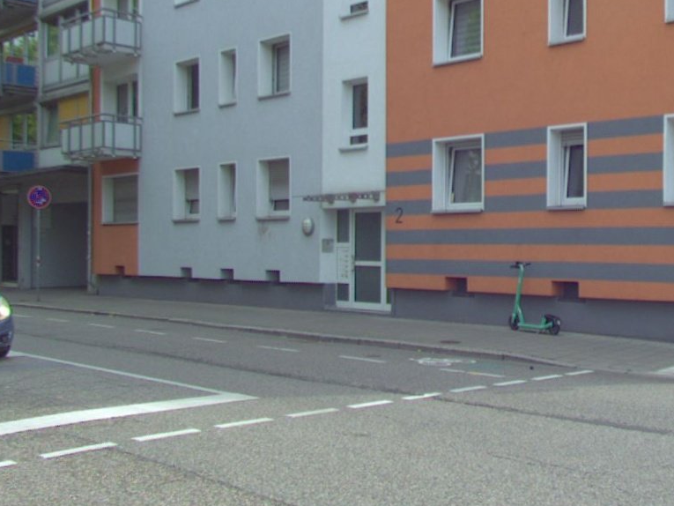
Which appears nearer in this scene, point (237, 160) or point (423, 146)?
point (423, 146)

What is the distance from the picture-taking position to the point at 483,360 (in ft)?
41.3

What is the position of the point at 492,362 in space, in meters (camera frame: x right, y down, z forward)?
(2.26, 1.54, 12.48)

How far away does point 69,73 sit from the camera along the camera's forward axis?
96.9 feet

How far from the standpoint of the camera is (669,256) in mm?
12756

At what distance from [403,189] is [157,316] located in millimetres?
7259

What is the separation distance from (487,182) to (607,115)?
2.69m

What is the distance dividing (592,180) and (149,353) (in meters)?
7.37

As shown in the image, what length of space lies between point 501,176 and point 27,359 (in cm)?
796

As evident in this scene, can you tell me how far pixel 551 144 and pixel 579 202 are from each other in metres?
1.08

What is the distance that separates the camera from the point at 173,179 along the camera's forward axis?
78.8ft

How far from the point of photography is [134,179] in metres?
26.1

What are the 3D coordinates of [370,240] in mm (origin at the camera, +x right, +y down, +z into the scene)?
(750, -252, 18693)

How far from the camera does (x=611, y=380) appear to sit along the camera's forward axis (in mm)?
10437

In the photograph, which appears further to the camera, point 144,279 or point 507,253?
point 144,279

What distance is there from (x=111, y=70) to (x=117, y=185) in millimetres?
3215

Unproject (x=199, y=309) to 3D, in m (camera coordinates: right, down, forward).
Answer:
(-3.29, 1.36, 22.57)

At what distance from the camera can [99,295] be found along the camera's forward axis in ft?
90.5

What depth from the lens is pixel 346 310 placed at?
759 inches

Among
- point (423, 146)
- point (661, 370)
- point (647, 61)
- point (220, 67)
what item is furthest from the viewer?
point (220, 67)

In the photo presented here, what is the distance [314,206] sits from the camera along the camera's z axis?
19.4 metres

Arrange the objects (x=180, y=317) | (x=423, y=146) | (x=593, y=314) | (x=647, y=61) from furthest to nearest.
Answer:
(x=180, y=317) > (x=423, y=146) > (x=593, y=314) > (x=647, y=61)

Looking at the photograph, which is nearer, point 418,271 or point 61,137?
point 418,271
